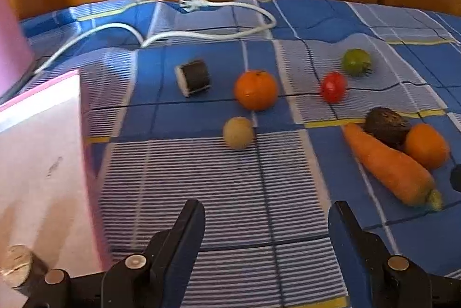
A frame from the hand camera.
[request] If the two objects switched spots, which would shift right in the camera's view, the carrot or the small orange fruit at (256, 88)?
[reply] The small orange fruit.
[request] Looking at a see-through print of this image from behind, is the small orange fruit at (256, 88) to the right or left of the carrot?
[reply] Right.
[request] A scanner reads this picture one horizontal line at a time, beginning with the top line. Which of the carrot or the small orange fruit at (256, 88) does it reach first?
[reply] The small orange fruit.
